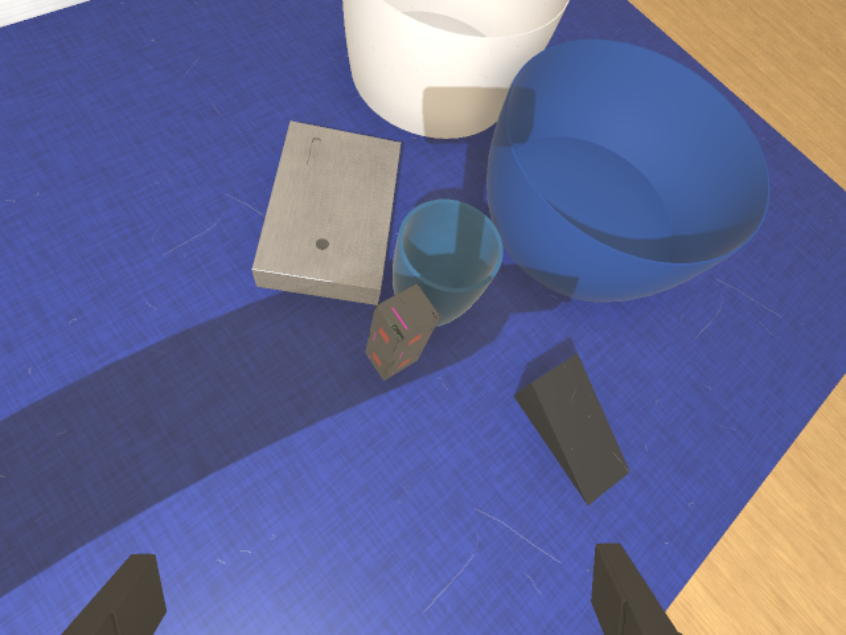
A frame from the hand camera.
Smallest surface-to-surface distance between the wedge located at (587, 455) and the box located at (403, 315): 3.7 in
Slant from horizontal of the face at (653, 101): 85°
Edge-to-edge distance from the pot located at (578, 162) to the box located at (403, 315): 5.1 in
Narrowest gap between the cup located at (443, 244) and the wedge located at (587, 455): 3.2 in
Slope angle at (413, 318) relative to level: 0°
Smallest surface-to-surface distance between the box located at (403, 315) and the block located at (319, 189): 1.4 in
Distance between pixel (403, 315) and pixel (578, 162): 13.8 in
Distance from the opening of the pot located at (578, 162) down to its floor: 4.5 in
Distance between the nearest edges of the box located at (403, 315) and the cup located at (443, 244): 0.2 in
